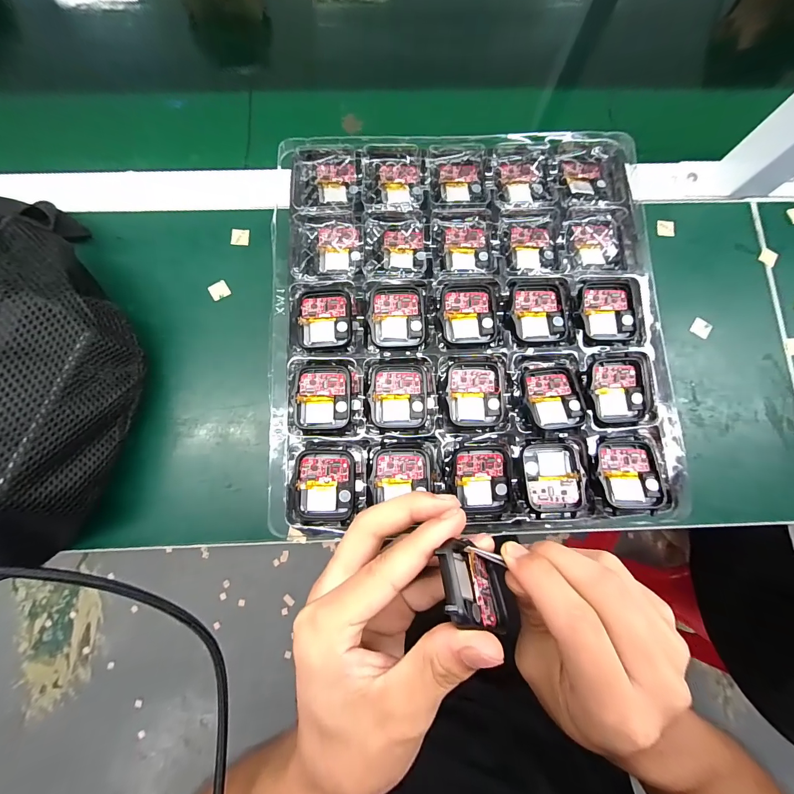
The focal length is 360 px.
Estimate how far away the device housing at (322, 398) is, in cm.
23.8
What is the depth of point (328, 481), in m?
0.22
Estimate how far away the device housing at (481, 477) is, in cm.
22.8
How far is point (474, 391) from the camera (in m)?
0.23
